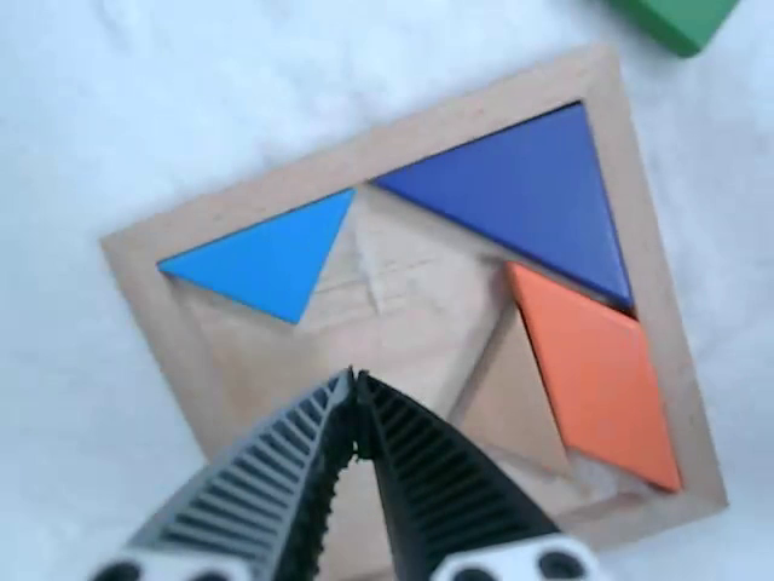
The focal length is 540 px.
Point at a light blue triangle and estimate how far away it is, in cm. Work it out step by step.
Pixel: (264, 257)
Endpoints: (255, 225), (292, 322)
Size in pixels = sqrt((292 - 255)^2 + (322 - 225)^2) = 104 px
Actual size ≈ 2.4 cm
Depth = focal length * actual size / size in pixels = 540 * 2.4 / 104 = 12.5 cm
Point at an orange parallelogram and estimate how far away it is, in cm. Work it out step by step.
Pixel: (598, 375)
Endpoints: (545, 392), (648, 359)
Size in pixels = sqrt((648 - 545)^2 + (392 - 359)^2) = 108 px
Actual size ≈ 2.5 cm
Depth = focal length * actual size / size in pixels = 540 * 2.5 / 108 = 12.5 cm
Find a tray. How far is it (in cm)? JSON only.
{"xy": [133, 259], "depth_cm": 12.5}
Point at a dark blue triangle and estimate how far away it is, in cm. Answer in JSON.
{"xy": [519, 193], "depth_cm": 12.3}
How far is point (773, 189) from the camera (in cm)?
13.0
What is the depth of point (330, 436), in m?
0.107
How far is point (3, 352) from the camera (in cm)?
13.7
